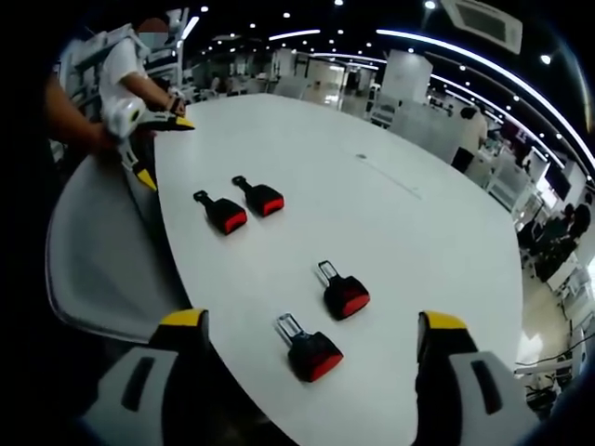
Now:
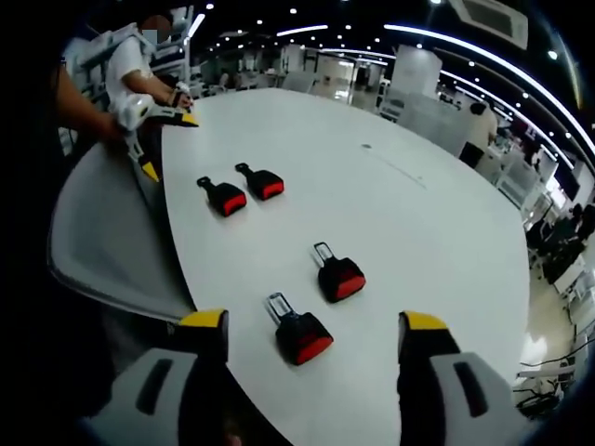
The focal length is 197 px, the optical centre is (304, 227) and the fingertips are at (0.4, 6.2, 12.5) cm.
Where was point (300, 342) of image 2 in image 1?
[312, 360]
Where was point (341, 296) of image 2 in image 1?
[347, 314]
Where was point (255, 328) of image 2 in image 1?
[267, 349]
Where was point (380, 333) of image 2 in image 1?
[388, 346]
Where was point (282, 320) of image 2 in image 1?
[293, 340]
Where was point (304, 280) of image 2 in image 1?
[310, 299]
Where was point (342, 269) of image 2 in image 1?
[347, 288]
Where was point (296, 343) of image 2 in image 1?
[308, 361]
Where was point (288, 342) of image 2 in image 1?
[301, 361]
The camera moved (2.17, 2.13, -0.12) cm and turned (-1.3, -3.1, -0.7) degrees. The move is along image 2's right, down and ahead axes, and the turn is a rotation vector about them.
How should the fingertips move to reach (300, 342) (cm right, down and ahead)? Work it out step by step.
In image 1: (312, 360)
Lens distortion: too large to triangulate
Depth ≈ 17.2 cm
Right of the camera ≈ -0.4 cm
Down from the camera ≈ 11.4 cm
From the fingertips = (right, down, depth) - fingertips = (-0.4, 11.4, 17.2) - (0.4, 6.2, 12.5) = (-0.8, 5.2, 4.7) cm
Would the fingertips close on that exact spot? no
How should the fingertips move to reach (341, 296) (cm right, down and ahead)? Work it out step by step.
In image 1: (347, 314)
Lens distortion: too large to triangulate
Depth ≈ 22.8 cm
Right of the camera ≈ 4.6 cm
Down from the camera ≈ 8.5 cm
From the fingertips = (right, down, depth) - fingertips = (4.6, 8.5, 22.8) - (0.4, 6.2, 12.5) = (4.2, 2.3, 10.3) cm
Would the fingertips close on that exact spot? no
